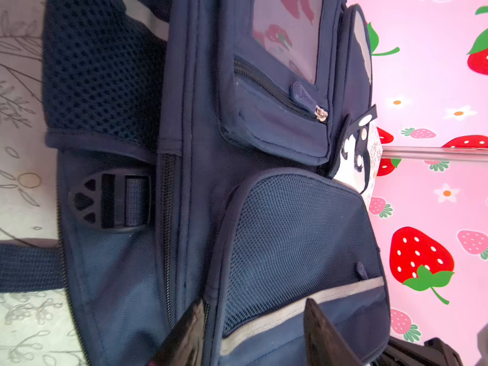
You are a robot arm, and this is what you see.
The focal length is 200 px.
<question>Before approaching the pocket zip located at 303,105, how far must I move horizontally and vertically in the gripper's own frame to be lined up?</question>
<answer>0.040 m to the right, 0.072 m up</answer>
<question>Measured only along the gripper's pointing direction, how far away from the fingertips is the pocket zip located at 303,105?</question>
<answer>Approx. 0.111 m</answer>
